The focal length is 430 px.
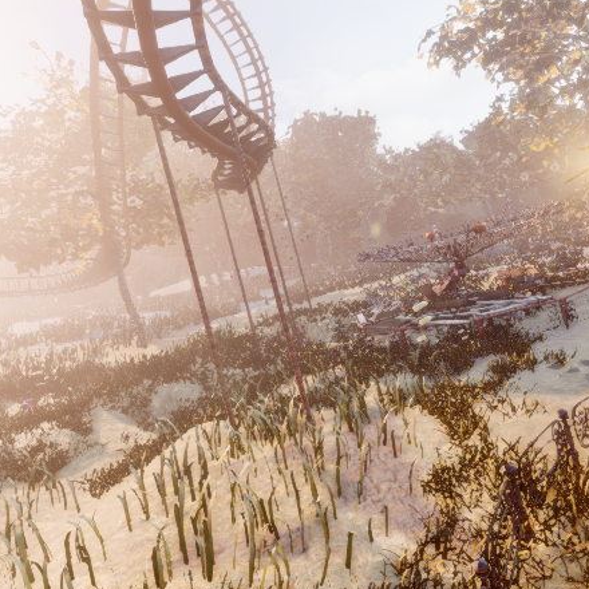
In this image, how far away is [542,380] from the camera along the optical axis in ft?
38.4

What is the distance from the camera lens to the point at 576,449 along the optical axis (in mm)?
8442

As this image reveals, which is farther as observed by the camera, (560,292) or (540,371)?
(560,292)

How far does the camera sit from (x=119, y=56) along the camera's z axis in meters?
8.67

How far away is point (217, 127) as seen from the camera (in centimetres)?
1202

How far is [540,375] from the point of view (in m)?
12.1

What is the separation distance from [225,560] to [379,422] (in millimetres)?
5859

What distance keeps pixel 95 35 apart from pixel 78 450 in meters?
12.8

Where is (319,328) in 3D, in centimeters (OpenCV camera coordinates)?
(152, 195, 2655)

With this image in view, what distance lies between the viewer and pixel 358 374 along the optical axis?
15.7m

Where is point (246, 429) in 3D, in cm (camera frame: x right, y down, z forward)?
(-129, 358, 1207)

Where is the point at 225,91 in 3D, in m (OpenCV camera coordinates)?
(-1.83, -5.44, 10.93)

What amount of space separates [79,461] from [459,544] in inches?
480

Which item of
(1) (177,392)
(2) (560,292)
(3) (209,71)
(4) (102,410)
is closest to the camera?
(3) (209,71)

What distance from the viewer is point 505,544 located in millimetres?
6581

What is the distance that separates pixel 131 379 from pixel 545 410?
640 inches

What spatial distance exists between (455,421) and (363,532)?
4.01m

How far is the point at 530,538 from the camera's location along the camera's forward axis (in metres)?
6.69

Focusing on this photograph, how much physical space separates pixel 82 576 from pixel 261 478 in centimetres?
356

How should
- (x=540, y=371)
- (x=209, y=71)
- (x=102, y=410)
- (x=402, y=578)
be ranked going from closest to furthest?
(x=402, y=578) < (x=209, y=71) < (x=540, y=371) < (x=102, y=410)

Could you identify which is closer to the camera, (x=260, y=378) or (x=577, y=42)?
(x=260, y=378)

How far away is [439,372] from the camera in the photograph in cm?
1533

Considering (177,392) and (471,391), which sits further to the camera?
(177,392)
